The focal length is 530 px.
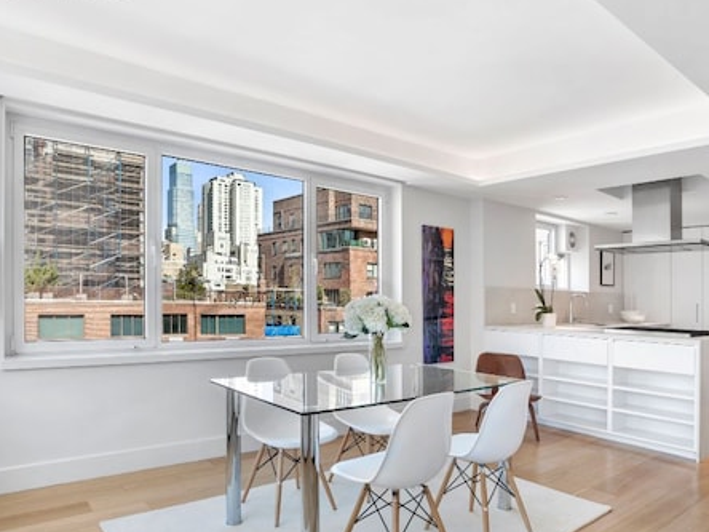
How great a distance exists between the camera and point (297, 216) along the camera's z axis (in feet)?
15.2

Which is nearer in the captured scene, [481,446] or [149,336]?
[481,446]

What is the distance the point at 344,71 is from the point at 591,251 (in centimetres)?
538

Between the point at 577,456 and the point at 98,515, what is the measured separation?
3316 millimetres

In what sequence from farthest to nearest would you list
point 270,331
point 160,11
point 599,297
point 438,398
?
point 599,297, point 270,331, point 160,11, point 438,398

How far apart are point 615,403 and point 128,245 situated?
162 inches

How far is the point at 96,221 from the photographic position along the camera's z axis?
3696 millimetres

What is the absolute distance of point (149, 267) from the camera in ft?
12.6

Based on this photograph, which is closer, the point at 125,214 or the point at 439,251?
the point at 125,214

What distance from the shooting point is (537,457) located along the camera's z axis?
3.96 metres

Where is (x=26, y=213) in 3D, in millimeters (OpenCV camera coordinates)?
(-2039, -322, 3432)

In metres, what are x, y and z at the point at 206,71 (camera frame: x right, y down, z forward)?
(-0.89, -1.18, 3.35)

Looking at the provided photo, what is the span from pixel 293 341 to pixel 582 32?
3.05 m

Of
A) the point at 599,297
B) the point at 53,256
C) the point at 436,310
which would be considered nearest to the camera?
the point at 53,256

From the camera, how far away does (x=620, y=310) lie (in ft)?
25.6

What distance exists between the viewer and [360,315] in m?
2.93

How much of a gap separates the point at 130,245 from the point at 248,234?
914 millimetres

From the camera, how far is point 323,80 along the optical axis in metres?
3.46

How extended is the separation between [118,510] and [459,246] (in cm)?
392

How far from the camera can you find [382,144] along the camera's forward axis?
14.9ft

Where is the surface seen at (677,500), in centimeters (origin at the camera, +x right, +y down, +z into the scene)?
(197, 143, 309)

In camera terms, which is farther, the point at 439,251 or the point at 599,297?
the point at 599,297

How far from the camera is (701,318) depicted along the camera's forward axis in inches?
273
